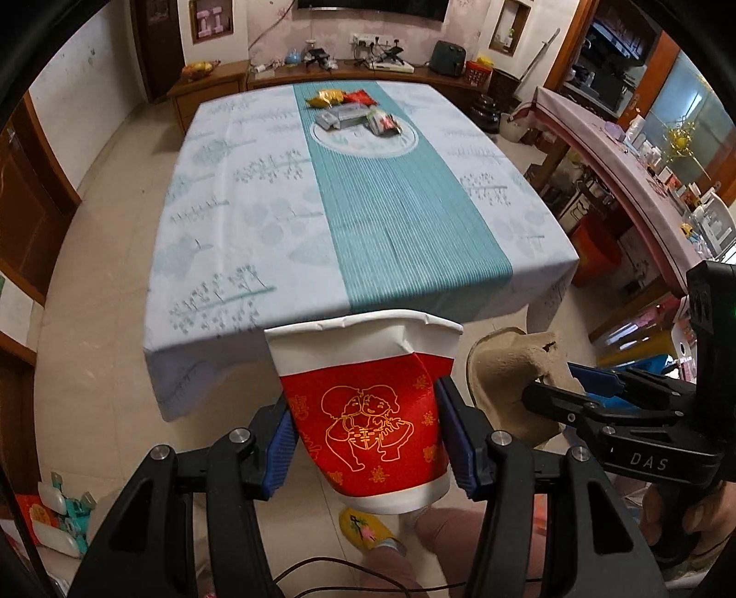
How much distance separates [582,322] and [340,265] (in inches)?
53.62

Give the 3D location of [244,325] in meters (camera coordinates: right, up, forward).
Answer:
(-0.123, -0.014, 0.264)

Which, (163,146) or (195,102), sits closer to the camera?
(195,102)

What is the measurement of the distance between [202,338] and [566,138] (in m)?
1.392

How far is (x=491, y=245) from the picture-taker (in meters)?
0.351

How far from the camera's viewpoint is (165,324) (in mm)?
252

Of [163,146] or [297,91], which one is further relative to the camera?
[163,146]

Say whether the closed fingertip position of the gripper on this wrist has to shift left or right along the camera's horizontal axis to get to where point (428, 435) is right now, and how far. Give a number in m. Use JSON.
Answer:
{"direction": "right", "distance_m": 0.023}

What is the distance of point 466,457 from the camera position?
7.0cm

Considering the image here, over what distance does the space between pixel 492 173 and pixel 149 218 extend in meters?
1.520

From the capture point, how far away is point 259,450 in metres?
0.070

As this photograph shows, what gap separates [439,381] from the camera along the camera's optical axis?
0.110m

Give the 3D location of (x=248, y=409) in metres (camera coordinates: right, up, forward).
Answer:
(-0.376, -0.312, 0.804)

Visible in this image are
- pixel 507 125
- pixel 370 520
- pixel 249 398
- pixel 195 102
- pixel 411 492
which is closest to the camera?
pixel 411 492

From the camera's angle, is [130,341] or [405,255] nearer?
[405,255]

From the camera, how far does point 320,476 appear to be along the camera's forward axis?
74.7cm

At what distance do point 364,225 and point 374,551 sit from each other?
2.679 ft

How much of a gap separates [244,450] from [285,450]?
2.0 centimetres

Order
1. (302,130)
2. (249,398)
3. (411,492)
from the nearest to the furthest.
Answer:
(411,492) → (302,130) → (249,398)

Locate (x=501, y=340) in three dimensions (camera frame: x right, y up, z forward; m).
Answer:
(0.089, -0.019, 0.171)

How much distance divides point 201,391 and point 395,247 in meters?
0.330

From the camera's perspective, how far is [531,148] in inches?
73.11

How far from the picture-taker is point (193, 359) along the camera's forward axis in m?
0.273

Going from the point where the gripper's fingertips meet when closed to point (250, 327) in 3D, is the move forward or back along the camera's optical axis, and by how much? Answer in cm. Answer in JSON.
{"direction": "forward", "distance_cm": 13.5}

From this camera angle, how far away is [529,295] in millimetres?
422

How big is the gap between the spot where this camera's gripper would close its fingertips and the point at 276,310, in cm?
17.5

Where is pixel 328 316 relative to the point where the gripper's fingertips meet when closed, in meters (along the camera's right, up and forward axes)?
(-0.039, 0.030, 0.157)
